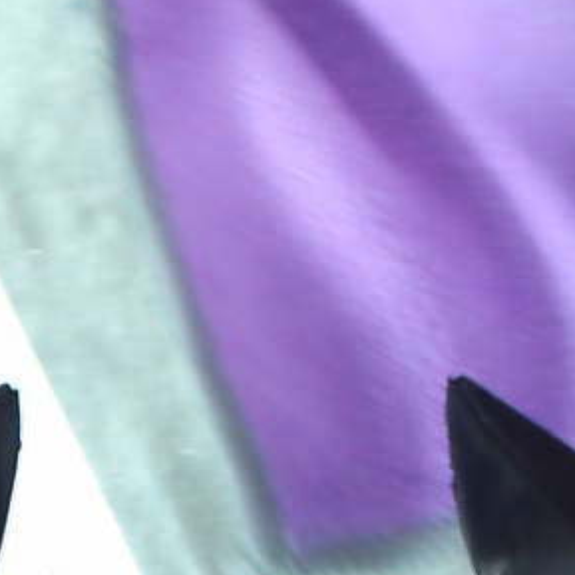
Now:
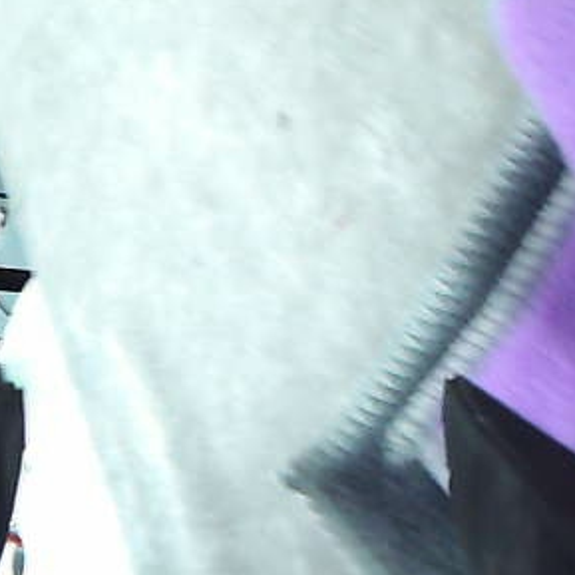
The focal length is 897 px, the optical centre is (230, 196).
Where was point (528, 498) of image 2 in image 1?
on the gripper
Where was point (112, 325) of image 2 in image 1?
out of view
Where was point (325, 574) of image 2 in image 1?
[53, 175]
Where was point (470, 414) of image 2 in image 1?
on the gripper
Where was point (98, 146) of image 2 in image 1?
out of view
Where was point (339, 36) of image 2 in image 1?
out of view
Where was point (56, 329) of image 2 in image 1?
out of view
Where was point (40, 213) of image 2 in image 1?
out of view
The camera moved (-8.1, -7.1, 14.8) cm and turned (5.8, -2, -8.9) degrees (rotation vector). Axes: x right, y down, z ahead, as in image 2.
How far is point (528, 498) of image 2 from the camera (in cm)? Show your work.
In image 1: it moves with the camera, so can't triangulate
Estimated depth ≈ 9.5 cm
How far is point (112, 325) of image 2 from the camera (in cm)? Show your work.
In image 1: out of view, so can't triangulate
Estimated depth ≈ 32.7 cm
